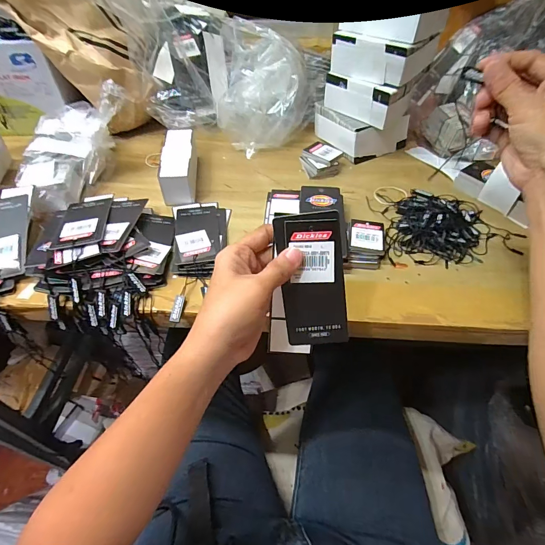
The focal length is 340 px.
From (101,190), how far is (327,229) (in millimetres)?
361

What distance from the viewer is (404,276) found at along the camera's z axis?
14.61 inches

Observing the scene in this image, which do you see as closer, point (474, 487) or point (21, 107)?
point (21, 107)

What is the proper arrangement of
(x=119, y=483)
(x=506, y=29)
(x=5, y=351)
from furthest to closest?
(x=5, y=351), (x=506, y=29), (x=119, y=483)

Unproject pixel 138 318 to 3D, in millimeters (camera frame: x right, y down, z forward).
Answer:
(-132, 45, 338)

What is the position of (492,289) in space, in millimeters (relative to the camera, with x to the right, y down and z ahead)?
(230, 17, 357)

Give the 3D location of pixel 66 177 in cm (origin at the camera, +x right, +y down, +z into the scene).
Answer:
(-25.4, -11.7, 42.2)

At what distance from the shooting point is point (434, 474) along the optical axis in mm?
514

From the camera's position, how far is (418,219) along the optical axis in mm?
414

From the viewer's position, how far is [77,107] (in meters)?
0.516

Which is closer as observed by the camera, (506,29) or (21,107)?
(506,29)

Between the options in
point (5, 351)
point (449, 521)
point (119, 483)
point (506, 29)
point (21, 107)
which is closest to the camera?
point (119, 483)

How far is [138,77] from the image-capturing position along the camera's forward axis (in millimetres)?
512

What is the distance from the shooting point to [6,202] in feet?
1.292

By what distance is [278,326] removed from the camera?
287mm

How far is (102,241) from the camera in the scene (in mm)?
353

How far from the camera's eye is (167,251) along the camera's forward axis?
0.379 m

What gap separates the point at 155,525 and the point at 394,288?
1.175 feet

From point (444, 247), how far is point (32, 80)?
614mm

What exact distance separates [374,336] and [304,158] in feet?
0.935

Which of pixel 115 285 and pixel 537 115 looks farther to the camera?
pixel 115 285

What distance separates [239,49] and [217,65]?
45 millimetres

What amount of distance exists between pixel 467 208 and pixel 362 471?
350 millimetres
